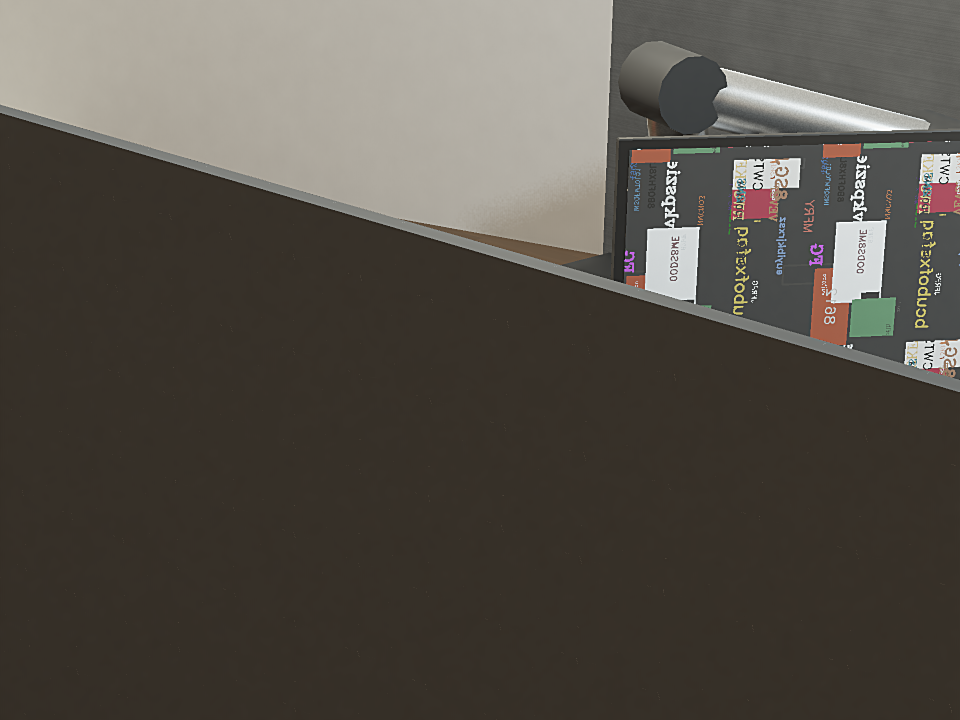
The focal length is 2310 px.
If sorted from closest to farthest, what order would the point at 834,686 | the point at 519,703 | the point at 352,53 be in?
1. the point at 834,686
2. the point at 519,703
3. the point at 352,53

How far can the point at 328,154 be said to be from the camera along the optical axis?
261.26 inches

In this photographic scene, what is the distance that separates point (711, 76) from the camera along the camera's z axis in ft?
7.300

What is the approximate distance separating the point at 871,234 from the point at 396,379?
44.5cm

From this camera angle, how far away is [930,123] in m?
2.267

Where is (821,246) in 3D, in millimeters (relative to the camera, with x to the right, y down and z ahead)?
(287, -95, 1942)

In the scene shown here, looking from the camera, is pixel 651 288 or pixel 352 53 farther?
pixel 352 53

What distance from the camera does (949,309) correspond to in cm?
198.6

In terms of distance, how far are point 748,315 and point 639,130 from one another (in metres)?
1.174

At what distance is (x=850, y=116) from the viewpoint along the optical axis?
2.248 meters

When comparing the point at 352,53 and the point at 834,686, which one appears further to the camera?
the point at 352,53

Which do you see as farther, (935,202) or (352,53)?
(352,53)

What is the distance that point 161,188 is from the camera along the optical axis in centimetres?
194.5

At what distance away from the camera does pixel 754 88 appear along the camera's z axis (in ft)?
7.351

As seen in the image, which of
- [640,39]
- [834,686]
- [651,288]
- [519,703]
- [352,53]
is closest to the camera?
[834,686]

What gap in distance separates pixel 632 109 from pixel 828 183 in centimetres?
39.7

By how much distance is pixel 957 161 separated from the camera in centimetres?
194.5

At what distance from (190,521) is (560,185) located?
14.139ft

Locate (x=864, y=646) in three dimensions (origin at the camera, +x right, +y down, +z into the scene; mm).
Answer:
(249, 186, 1500)

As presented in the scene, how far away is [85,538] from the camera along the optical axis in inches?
84.31

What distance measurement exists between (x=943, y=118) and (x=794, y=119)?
0.504ft

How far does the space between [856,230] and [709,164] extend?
0.478 feet

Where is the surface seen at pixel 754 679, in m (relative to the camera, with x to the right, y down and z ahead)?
(0.187, 0.218, 1.576)
